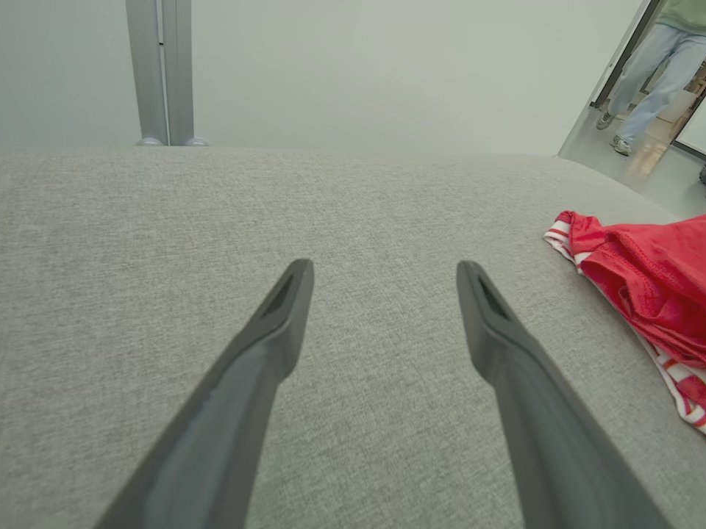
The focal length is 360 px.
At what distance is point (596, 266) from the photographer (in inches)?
9.09

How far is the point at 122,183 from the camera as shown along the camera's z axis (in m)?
0.23

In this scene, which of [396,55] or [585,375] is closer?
[585,375]

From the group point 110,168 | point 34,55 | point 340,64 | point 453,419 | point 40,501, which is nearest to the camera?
point 40,501

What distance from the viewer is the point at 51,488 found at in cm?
10.5

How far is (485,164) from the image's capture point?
416 millimetres

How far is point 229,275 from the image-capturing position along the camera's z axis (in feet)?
0.59

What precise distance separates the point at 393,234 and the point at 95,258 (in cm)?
16.4

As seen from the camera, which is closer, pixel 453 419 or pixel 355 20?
pixel 453 419

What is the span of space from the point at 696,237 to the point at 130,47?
64.3 cm

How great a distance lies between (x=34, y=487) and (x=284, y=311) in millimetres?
95

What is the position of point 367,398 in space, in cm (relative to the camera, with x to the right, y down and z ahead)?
(0.6, 5.4, 14.6)

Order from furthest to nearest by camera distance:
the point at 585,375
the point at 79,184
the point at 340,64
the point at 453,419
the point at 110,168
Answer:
the point at 340,64 → the point at 110,168 → the point at 79,184 → the point at 585,375 → the point at 453,419

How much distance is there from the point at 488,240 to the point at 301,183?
0.483ft

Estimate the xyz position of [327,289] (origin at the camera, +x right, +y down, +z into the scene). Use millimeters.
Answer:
(-13, 13, 187)

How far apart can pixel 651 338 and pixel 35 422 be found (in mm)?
293

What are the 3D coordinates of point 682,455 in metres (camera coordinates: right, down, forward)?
(0.160, 0.093, 0.160)

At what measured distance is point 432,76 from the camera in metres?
0.67

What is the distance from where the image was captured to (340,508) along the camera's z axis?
11.7 centimetres

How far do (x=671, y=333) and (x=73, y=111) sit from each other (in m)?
0.68

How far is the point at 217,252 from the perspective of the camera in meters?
0.19

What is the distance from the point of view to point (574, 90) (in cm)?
85.8

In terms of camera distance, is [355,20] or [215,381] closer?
[215,381]
